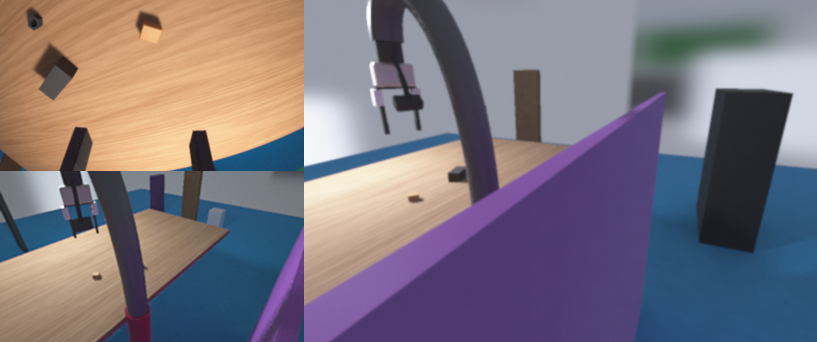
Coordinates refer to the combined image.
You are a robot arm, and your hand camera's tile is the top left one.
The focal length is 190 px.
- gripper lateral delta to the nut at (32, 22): 21.2cm to the left.
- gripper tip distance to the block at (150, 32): 18.7cm.
